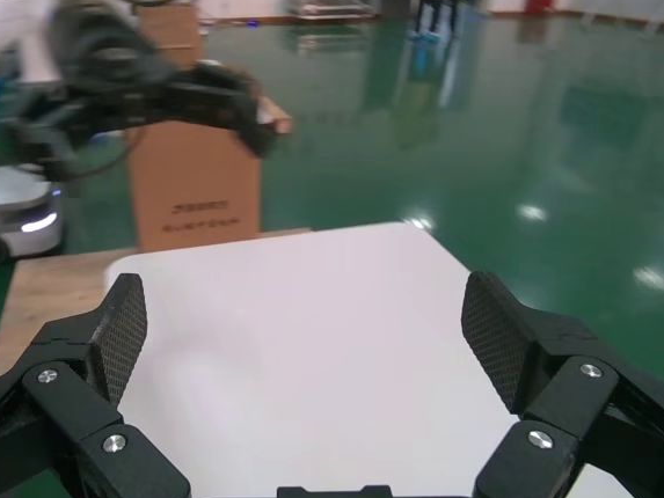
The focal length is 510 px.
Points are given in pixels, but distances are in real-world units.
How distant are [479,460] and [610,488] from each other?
12.7 cm

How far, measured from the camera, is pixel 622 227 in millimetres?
2686

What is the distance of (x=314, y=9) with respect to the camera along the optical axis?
6.59 metres

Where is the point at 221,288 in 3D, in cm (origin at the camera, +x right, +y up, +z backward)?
(-17.3, -6.2, -77.4)

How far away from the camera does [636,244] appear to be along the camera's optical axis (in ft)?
8.42

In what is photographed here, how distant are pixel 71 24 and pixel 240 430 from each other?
428 mm

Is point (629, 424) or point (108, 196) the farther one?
point (108, 196)

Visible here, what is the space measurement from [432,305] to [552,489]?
0.70m

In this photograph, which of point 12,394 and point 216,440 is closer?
point 12,394

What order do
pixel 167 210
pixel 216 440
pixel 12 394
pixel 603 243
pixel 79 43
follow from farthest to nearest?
pixel 603 243, pixel 167 210, pixel 216 440, pixel 79 43, pixel 12 394

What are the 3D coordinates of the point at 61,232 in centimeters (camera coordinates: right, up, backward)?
(-142.7, 9.0, -252.5)

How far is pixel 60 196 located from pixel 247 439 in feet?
8.94

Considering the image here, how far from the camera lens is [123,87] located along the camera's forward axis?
12.17 inches

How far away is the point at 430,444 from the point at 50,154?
47.7cm

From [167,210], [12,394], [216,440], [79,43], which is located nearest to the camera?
[12,394]

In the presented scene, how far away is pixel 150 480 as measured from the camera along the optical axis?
71mm

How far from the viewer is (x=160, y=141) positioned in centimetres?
153.2

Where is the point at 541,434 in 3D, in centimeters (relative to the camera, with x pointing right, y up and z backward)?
(3.3, -3.0, -8.4)

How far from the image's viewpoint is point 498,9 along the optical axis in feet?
23.44

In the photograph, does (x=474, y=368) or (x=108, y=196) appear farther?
(x=108, y=196)

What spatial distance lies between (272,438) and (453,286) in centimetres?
38.4

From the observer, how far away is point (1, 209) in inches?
87.63

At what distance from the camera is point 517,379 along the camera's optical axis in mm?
122
